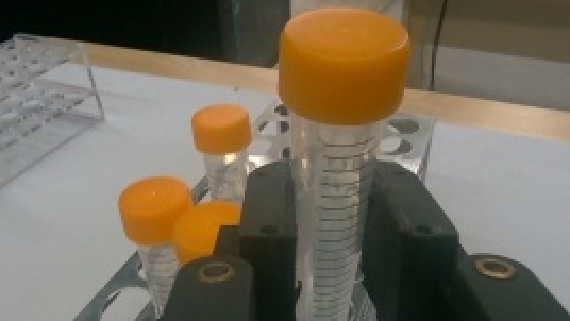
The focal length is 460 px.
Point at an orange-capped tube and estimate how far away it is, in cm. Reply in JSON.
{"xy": [222, 126], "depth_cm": 16.2}
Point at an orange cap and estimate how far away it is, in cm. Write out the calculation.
Position in the image: (156, 200)
Edge pixels: (120, 210), (183, 210)
Size in pixels = 183 - 120 = 63 px
True size ≈ 1.8 cm
Depth = focal length * true size / size in pixels = 460 * 1.8 / 63 = 13.1 cm
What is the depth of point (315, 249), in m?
0.09
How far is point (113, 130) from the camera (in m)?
0.42
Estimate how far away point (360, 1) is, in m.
3.13
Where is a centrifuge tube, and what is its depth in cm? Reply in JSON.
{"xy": [337, 113], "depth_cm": 6.9}
